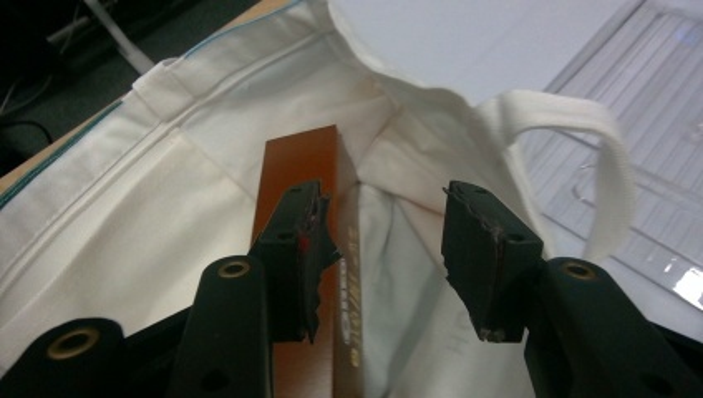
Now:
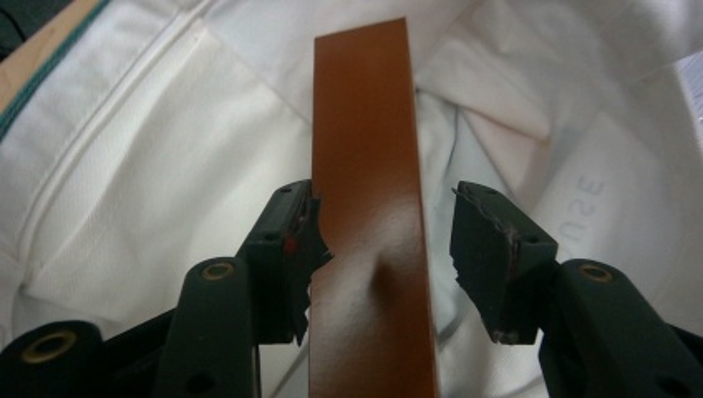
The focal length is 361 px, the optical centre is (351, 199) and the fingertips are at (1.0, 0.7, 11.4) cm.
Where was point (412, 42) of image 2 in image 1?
[348, 143]
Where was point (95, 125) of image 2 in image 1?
[75, 209]
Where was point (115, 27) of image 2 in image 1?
[106, 134]
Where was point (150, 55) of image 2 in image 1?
[132, 155]
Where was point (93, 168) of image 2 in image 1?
[65, 244]
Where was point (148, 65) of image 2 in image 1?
[129, 162]
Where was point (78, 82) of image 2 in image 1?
[68, 175]
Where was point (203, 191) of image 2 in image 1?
[163, 269]
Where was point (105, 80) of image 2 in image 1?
[91, 173]
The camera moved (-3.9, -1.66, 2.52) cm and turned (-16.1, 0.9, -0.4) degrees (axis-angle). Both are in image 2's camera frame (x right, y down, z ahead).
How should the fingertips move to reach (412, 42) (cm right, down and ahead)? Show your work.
In image 1: (348, 143)
Lens distortion: small
Corrected for the turn = (348, 143) rotated by (16.1, -0.9, 0.4) degrees = (343, 31)
Disparity in x = 343 − 412 = -69 px
Pixels from centre = 343 − 351 = -8 px
Depth = (focal length × move right − pixels from centre × move ahead) ÷ disparity = (361 × (-3.9) − (-8) × 2.52) ÷ (-69) = (-1407.9 − (-20.16)) ÷ (-69) = -1387.74 ÷ (-69) = 20.1 cm
Right of the camera = (x − centre x) × depth ÷ focal length = (412 − 351) × 20.1 ÷ 361 = 3.4 cm
Down from the camera = (y − centre y) × depth ÷ focal length = (42 − 199) × 20.1 ÷ 361 = -8.7 cm
Offset = (right, down, depth) − fingertips = (3.4, -8.7, 20.1) − (1.0, 0.7, 11.4) = (2.4, -9.4, 8.7) cm
Is that point where the fingertips would close? no
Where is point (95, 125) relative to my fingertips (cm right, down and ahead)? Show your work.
In image 1: (75, 209)
Lens distortion: small
Corrected for the turn = (75, 209) rotated by (16.1, -0.9, 0.4) degrees = (57, 103)
Disparity in x = 57 − 95 = -38 px
Pixels from centre = 57 − 351 = -294 px
Depth = (focal length × move right − pixels from centre × move ahead) ÷ disparity = (361 × (-3.9) − (-294) × 2.52) ÷ (-38) = (-1407.9 − (-740.88)) ÷ (-38) = -667.02 ÷ (-38) = 17.6 cm
Right of the camera ≈ -12.6 cm
Down from the camera ≈ -3.7 cm
Offset = (right, down, depth) − fingertips = (-12.6, -3.7, 17.6) − (1.0, 0.7, 11.4) = (-13.6, -4.4, 6.2) cm
Is that point where the fingertips would close? no
